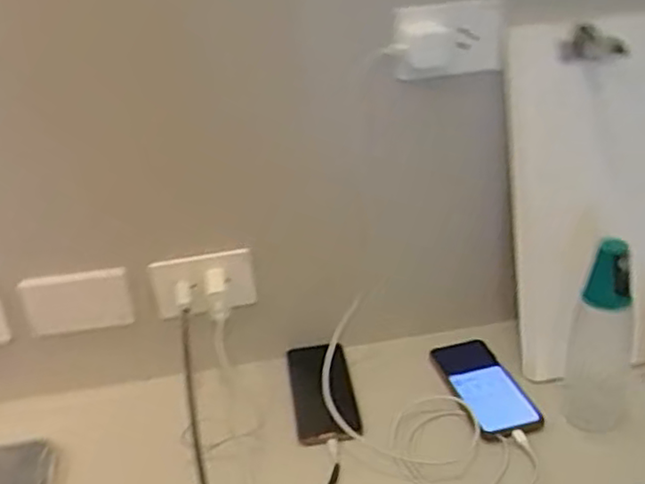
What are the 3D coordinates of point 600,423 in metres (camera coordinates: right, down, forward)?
(0.318, 0.208, 0.790)

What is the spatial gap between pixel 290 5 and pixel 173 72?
26.1 cm

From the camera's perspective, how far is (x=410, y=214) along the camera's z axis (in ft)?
3.227

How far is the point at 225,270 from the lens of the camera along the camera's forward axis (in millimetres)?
857

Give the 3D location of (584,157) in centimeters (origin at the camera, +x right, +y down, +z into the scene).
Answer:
(31.3, -10.0, 82.5)

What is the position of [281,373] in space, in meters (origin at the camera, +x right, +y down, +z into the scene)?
(-0.053, 0.171, 0.905)

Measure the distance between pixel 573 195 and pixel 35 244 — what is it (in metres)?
0.658

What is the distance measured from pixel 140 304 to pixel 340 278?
13.38 inches

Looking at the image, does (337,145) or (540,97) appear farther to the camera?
(337,145)

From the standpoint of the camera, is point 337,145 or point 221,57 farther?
point 337,145

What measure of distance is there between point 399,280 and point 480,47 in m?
0.421

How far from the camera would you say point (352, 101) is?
831 mm

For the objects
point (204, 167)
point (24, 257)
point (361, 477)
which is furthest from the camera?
point (204, 167)

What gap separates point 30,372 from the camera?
0.900 m

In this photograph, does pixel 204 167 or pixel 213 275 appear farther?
pixel 204 167

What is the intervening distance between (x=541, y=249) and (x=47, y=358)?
2.177 feet

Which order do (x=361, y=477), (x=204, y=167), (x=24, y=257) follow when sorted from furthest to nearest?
(x=204, y=167), (x=24, y=257), (x=361, y=477)

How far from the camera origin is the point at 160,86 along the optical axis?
845mm

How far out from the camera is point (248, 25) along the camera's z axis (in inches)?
27.08

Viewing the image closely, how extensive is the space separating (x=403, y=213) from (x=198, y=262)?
0.308 meters

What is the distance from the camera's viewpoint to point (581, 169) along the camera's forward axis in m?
0.838

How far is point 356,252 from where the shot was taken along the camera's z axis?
1055 millimetres

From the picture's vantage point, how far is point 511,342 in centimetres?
100.5
